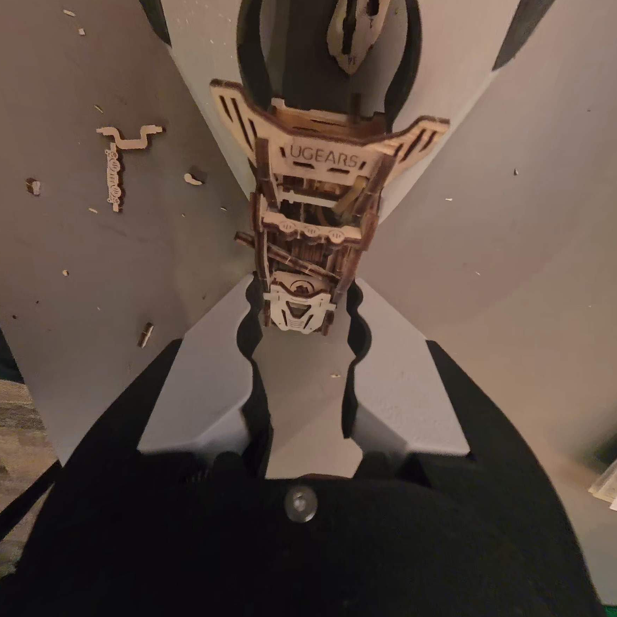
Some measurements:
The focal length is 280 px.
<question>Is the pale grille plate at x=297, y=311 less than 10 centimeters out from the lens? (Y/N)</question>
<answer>N</answer>
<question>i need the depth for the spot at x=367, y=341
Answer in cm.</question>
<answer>9.3 centimeters</answer>
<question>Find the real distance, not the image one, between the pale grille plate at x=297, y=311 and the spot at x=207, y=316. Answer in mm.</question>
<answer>54 millimeters</answer>
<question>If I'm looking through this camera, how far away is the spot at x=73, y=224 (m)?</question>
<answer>0.157 meters</answer>
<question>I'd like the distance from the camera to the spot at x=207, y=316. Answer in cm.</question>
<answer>10.2 centimeters</answer>
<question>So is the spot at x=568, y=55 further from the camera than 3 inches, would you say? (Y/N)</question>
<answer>Y</answer>
